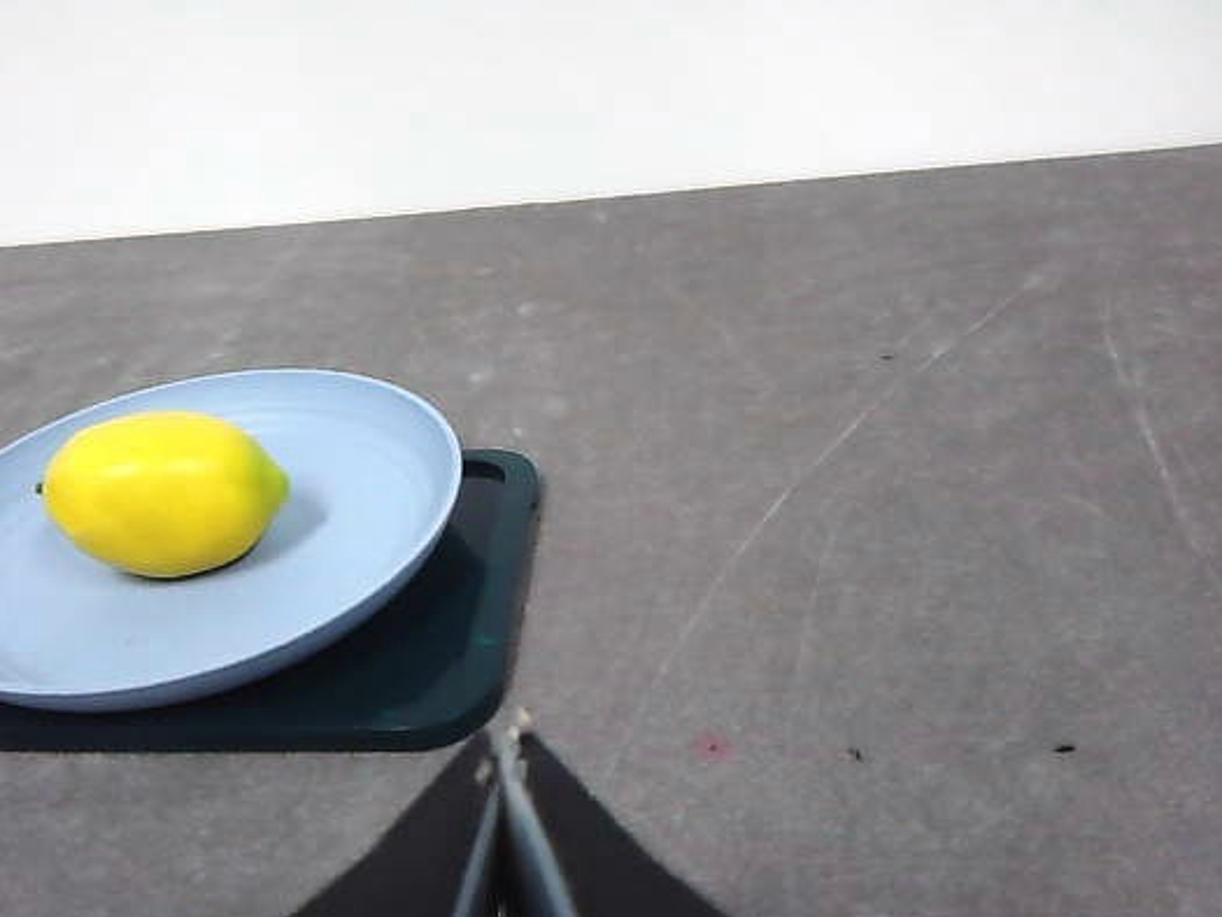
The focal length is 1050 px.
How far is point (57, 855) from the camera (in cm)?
28.0
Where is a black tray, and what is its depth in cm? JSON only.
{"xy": [415, 680], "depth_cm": 31.4}
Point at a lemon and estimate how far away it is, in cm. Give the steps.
Position in the image: (166, 494)
Opposite edges: (43, 494), (287, 494)
Size in the image = 287 - 43 = 244 px
Physical size ≈ 7.9 cm
Depth = focal length · physical size / size in the image = 1050 · 7.9 / 244 = 34.0 cm
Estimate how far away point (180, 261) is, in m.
0.70
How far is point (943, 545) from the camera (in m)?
0.35
